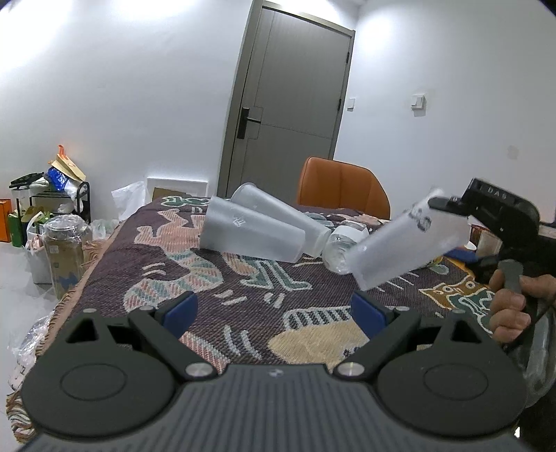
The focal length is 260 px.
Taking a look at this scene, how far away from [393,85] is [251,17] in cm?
110.7

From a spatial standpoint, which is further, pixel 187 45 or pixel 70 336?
pixel 187 45

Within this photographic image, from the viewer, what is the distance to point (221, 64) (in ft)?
4.85

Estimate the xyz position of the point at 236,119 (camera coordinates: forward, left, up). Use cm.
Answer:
(165.9, 27.4, 78.4)

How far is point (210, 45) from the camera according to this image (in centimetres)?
139.6

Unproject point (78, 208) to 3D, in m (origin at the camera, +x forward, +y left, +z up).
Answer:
(1.349, 1.319, 0.161)

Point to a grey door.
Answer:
(288, 114)

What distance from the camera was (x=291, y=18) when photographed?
4.778ft

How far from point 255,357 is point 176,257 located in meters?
0.20

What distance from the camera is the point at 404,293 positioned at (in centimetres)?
35.9

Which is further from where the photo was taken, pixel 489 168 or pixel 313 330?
pixel 489 168

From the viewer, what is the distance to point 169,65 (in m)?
1.37

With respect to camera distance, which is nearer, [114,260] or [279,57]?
[114,260]

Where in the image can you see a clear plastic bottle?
(341, 250)

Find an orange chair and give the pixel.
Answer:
(341, 187)

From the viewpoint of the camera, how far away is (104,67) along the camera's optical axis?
1.21 metres

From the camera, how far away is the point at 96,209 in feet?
5.14

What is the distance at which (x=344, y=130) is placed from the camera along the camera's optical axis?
1815 mm

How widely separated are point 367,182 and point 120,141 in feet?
5.18

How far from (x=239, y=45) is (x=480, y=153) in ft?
5.31

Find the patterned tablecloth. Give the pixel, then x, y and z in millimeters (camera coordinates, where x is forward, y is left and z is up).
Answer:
(244,305), at (276, 35, -80)
